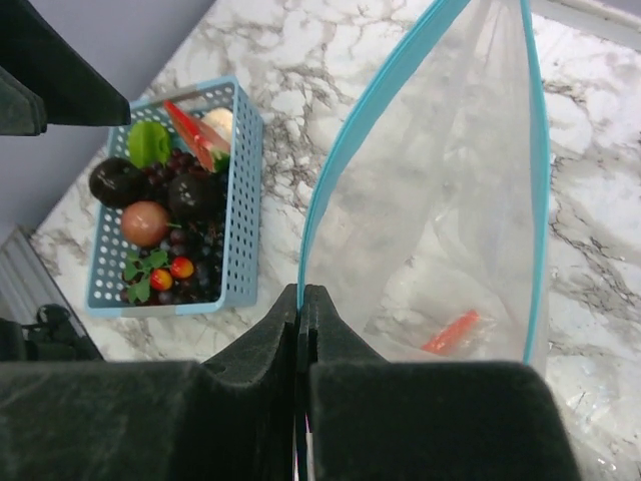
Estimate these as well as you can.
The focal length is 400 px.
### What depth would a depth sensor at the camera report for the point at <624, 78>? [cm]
around 41.1 cm

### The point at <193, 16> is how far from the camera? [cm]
around 69.1 cm

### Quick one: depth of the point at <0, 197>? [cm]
around 65.7 cm

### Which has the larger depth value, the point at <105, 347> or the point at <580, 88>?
the point at <105, 347>

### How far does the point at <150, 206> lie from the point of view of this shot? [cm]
around 49.6 cm

